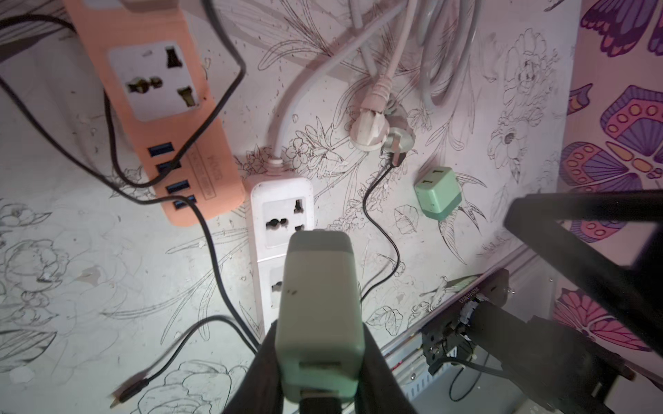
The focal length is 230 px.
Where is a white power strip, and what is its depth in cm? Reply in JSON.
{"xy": [279, 214], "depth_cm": 17.5}
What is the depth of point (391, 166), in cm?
24.7
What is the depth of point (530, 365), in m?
0.28
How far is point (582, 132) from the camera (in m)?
0.41
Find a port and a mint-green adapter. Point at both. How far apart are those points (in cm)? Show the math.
Port: at (164, 148), depth ≈ 13.5 cm
Mint-green adapter: at (438, 190), depth ≈ 25.7 cm
Gap across the image ≈ 22.2 cm
Depth gap = 25.7 − 13.5 = 12.2 cm
Straight-line distance = √(gap across the image² + depth gap²) = √(22.2² + 12.2²) = 25.3 cm
